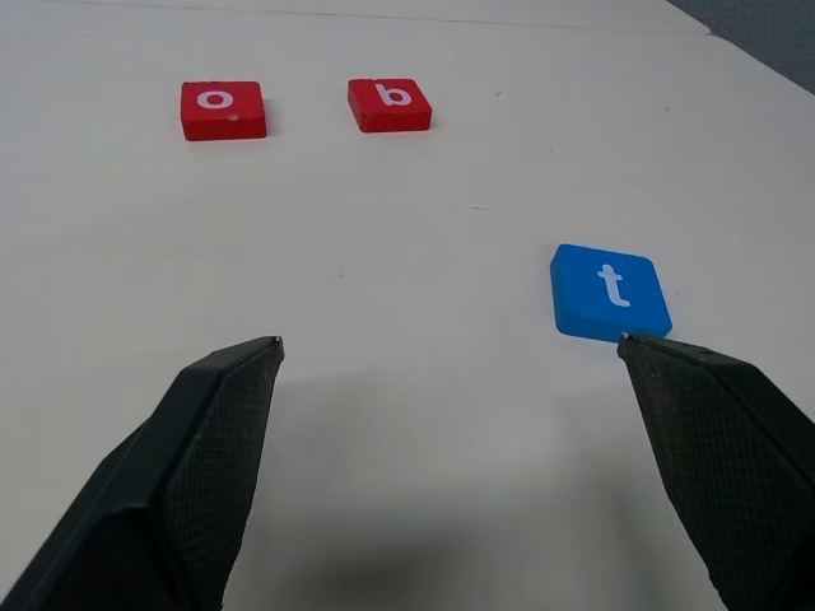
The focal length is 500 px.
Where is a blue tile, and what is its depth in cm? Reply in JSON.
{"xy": [606, 293], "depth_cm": 15.2}
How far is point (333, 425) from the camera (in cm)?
11.4
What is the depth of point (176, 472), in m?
0.060
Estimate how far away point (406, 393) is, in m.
0.125
